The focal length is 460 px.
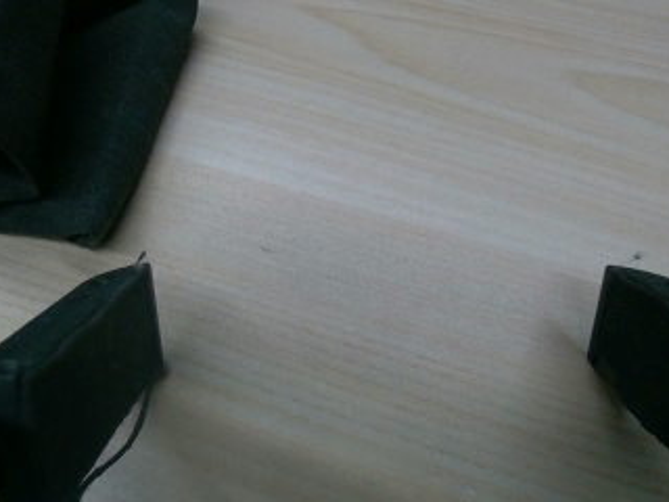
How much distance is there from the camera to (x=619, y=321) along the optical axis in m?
0.083

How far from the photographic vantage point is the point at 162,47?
0.514ft

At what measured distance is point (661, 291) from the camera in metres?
0.075

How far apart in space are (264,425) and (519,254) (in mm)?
82

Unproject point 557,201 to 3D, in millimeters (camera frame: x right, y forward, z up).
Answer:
(66, 134, 15)

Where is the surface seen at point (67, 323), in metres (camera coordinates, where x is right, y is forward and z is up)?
(-0.038, 0.064, -0.010)

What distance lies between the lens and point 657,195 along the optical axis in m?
0.135

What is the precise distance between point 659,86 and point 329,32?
0.116 meters

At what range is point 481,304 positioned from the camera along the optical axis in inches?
4.75

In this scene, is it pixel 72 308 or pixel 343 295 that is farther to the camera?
pixel 343 295

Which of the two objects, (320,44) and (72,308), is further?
(320,44)

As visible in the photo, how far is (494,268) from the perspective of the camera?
0.410ft

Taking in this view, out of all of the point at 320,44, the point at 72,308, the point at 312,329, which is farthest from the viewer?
the point at 320,44

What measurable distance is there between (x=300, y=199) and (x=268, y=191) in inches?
0.39

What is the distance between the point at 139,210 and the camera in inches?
5.28

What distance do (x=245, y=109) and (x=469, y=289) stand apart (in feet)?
0.300

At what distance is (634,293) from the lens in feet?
0.259

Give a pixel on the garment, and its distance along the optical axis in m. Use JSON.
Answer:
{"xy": [26, 116], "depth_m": 0.125}
